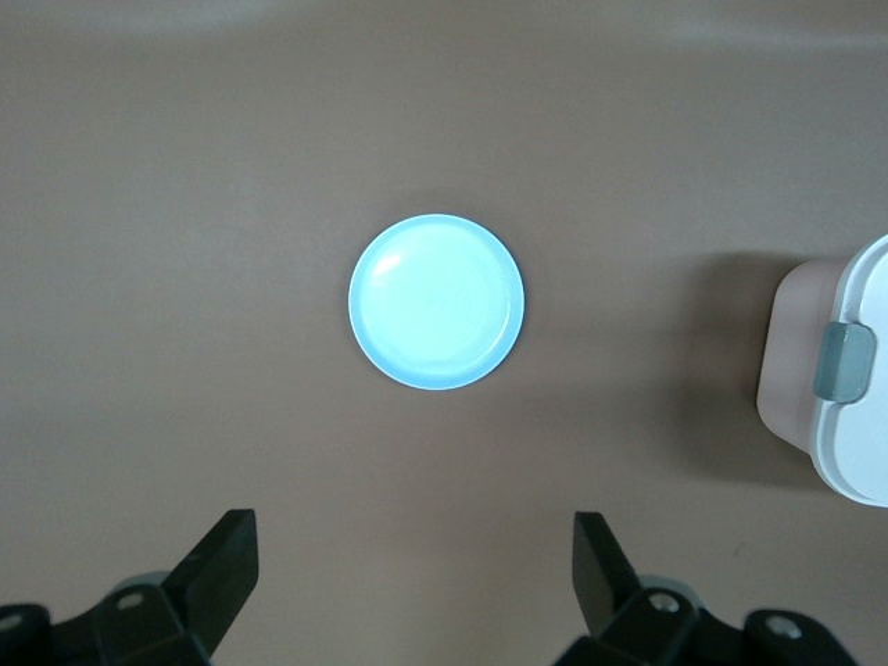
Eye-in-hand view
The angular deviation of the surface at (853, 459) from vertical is 89°.
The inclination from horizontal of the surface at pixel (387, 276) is 8°.
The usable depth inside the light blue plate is 1.2 cm.
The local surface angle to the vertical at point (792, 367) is 8°.
